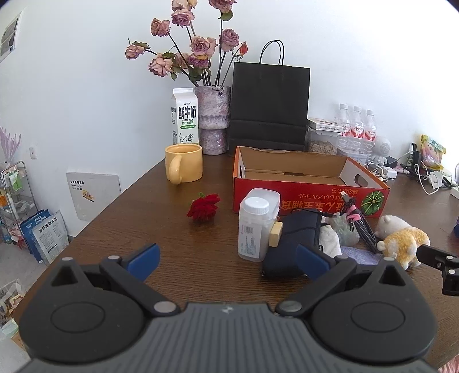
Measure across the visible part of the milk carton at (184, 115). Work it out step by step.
Physical span ≈ 8.2 cm
Endpoints: (171, 116), (197, 115)
Span in pixels = sqrt((197 - 171)^2 + (116 - 115)^2) = 26 px
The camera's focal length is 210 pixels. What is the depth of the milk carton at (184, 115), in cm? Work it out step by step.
Depth = focal length * physical span / span in pixels = 210 * 8.2 / 26 = 66.2 cm
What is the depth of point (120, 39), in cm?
67.5
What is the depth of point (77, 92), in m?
0.796
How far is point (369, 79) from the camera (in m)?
0.627
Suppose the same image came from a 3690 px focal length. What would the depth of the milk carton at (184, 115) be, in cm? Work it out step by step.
Depth = focal length * physical span / span in pixels = 3690 * 8.2 / 26 = 1163.8 cm
